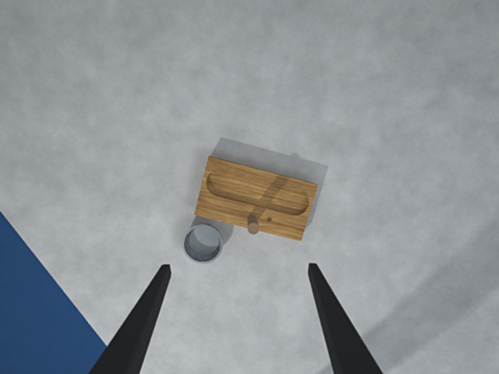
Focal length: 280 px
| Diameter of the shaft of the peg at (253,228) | 2 centimetres |
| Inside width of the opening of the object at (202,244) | 6 centimetres |
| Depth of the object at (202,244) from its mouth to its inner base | 2 centimetres |
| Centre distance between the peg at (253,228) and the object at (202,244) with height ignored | 9 centimetres |
